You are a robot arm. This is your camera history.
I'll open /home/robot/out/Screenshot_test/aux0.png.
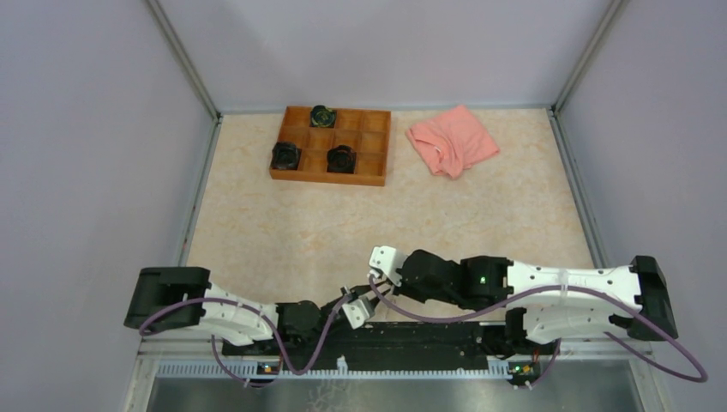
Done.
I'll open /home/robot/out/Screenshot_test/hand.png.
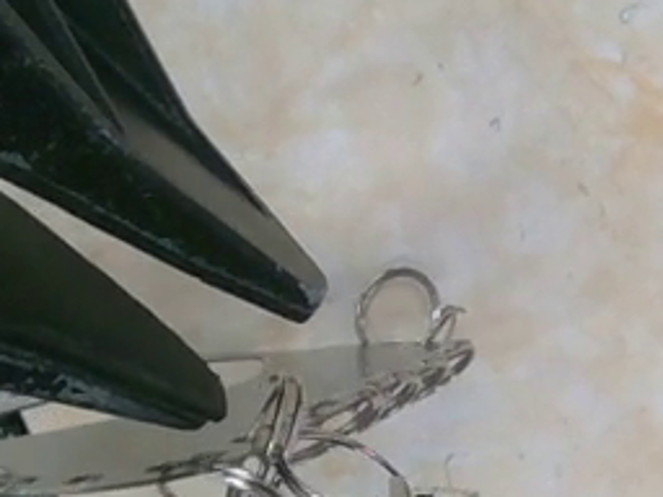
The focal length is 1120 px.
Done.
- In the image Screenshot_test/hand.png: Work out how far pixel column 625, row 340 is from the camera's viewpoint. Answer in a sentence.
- The distance between the lens and pixel column 625, row 340 is 0.291 m.
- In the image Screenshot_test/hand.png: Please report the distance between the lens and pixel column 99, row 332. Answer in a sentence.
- From where the picture was taken, pixel column 99, row 332 is about 0.145 m away.
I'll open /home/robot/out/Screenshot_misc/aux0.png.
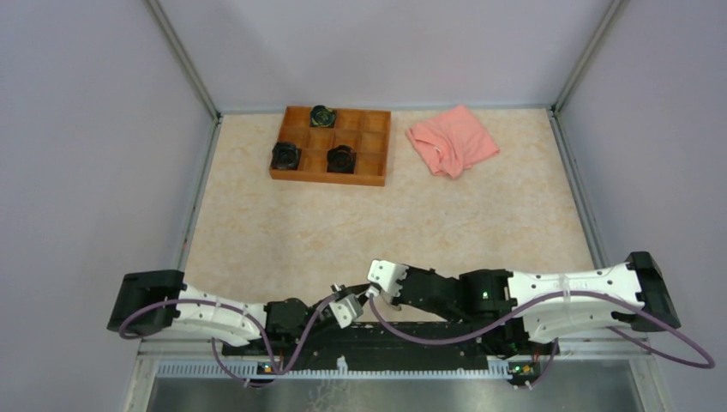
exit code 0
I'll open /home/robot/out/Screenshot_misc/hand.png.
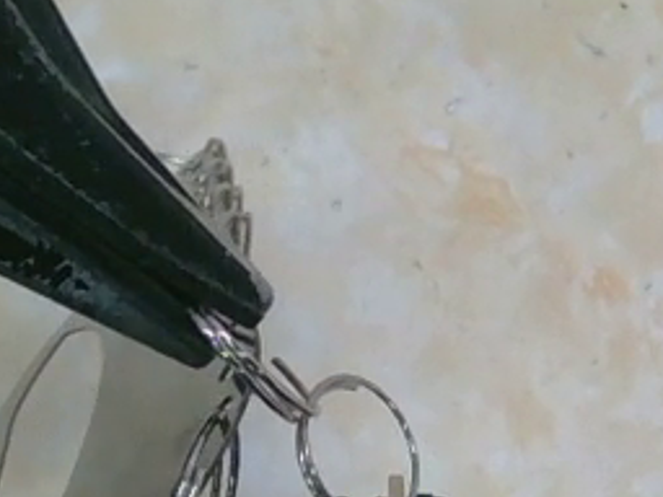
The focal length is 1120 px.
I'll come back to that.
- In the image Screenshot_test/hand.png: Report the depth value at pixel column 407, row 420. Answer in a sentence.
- Seen from the camera, pixel column 407, row 420 lies at a depth of 0.283 m.
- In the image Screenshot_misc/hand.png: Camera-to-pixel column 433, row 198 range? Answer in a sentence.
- From where the picture was taken, pixel column 433, row 198 is about 0.319 m away.
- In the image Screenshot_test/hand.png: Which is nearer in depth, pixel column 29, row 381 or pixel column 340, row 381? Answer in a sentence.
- In the depth comparison of pixel column 29, row 381 and pixel column 340, row 381, the closer one is pixel column 29, row 381.
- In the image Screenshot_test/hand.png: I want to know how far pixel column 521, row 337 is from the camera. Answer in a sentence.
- From where the picture was taken, pixel column 521, row 337 is about 0.287 m away.
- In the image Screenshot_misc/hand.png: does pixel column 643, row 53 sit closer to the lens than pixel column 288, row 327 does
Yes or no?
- no
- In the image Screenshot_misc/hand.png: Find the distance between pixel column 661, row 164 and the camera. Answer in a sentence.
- Pixel column 661, row 164 is at a depth of 0.347 m.
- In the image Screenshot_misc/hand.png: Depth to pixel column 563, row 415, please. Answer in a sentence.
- The z-distance from the camera to pixel column 563, row 415 is 0.326 m.
